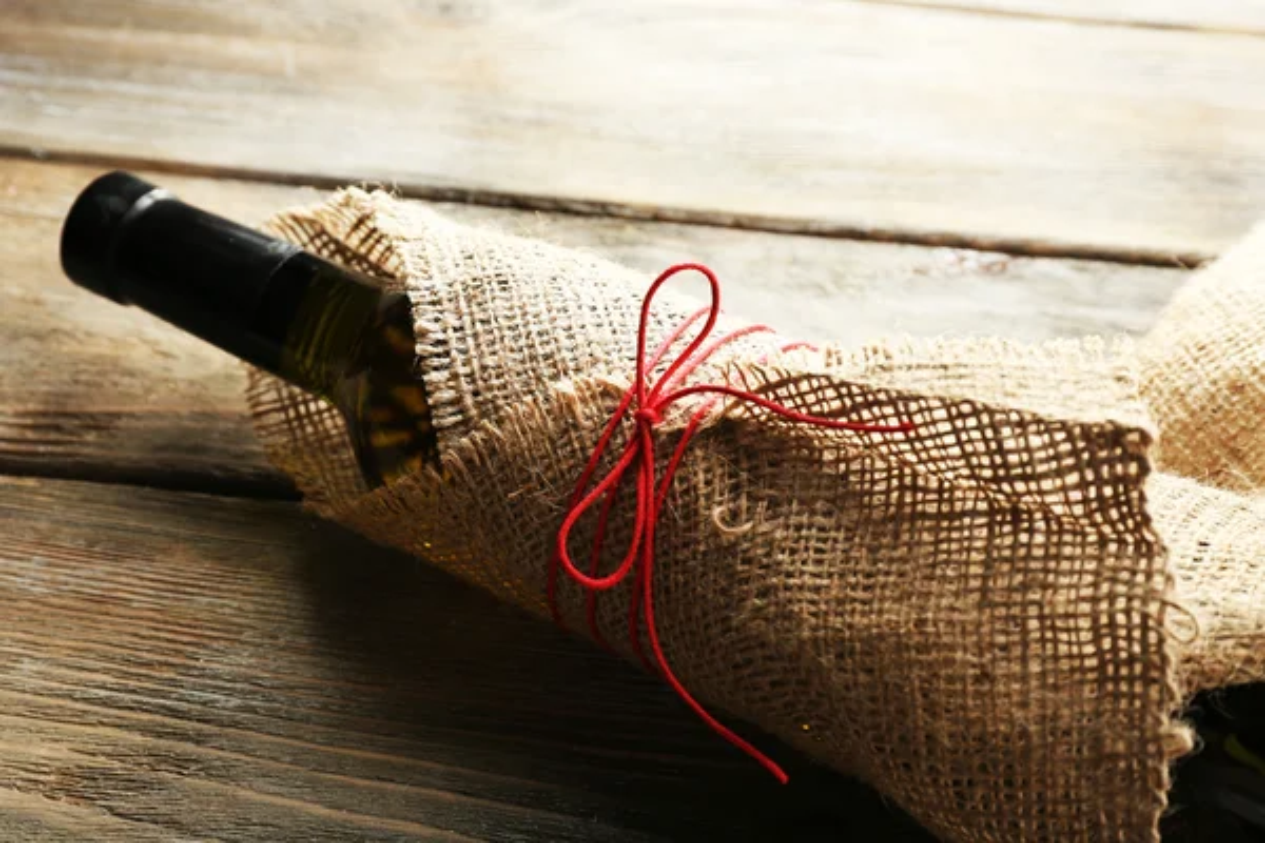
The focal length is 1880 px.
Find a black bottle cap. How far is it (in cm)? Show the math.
Position in the image: (102, 230)
Edges: (81, 285), (125, 173)
Size in the image = √((125 − 81)² + (285 − 173)²) = 120 px
Physical size ≈ 3.1 cm
Distance from the camera = focal length × physical size ÷ size in the image = 1880 × 3.1 ÷ 120 = 48.6 cm
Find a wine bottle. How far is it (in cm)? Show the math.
Position in the image: (260, 308)
Edges: (79, 199), (433, 430)
Size in the image = √((433 − 79)² + (430 − 199)²) = 423 px
Physical size ≈ 10.8 cm
Distance from the camera = focal length × physical size ÷ size in the image = 1880 × 10.8 ÷ 423 = 48.0 cm
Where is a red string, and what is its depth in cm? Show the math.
Position in the image: (648, 487)
Edges: (635, 652), (698, 264)
Size in the image = √((698 − 635)² + (652 − 264)²) = 393 px
Physical size ≈ 9.3 cm
Distance from the camera = focal length × physical size ÷ size in the image = 1880 × 9.3 ÷ 393 = 44.5 cm
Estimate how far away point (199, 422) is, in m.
0.558
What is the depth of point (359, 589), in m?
0.520
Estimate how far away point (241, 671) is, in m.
0.504
